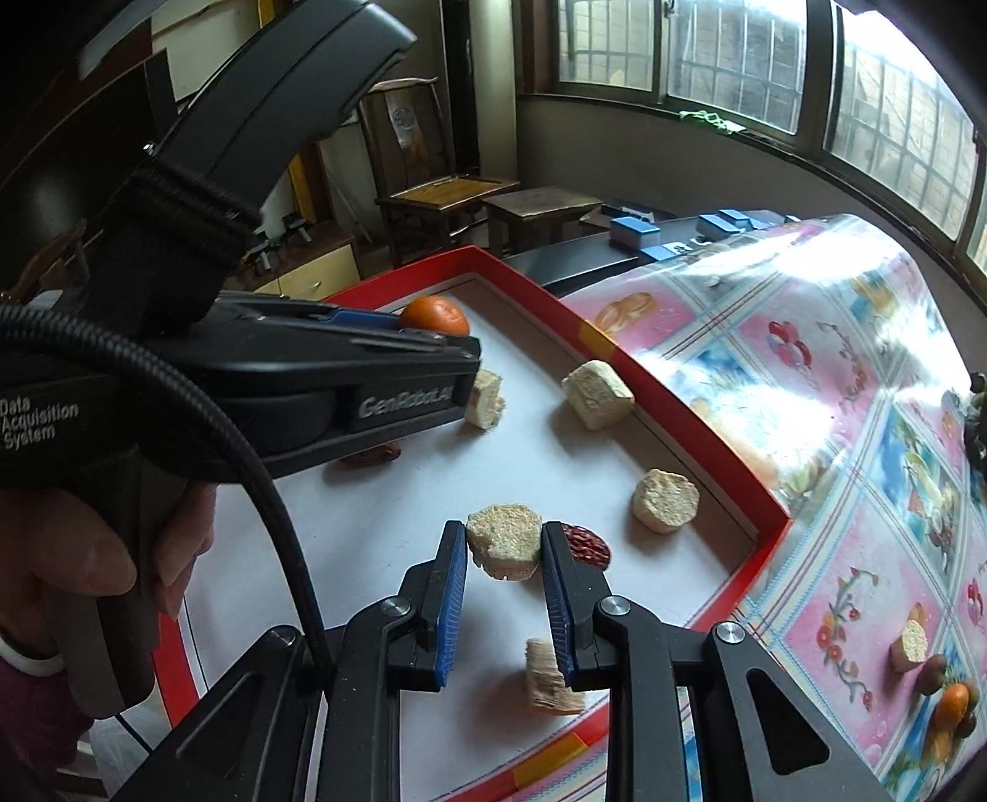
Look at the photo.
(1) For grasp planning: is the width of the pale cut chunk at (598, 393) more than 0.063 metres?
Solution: Nope
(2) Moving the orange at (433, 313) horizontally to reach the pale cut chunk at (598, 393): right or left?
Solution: Right
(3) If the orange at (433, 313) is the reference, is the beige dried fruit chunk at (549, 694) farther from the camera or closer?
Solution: Closer
